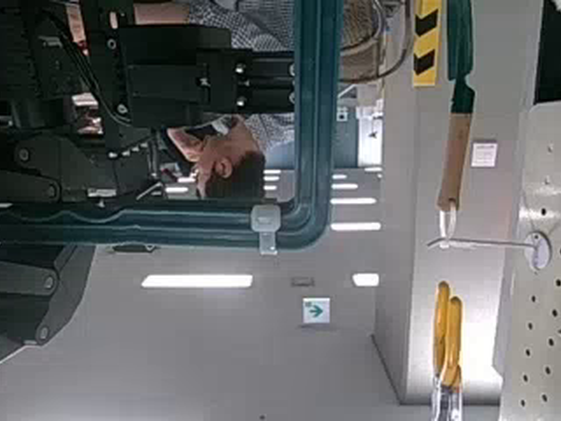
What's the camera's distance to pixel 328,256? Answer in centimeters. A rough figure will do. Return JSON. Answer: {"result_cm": 385}
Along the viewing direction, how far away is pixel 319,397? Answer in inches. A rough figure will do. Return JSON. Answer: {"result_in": 104}
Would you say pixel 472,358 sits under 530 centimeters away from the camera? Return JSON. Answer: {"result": true}
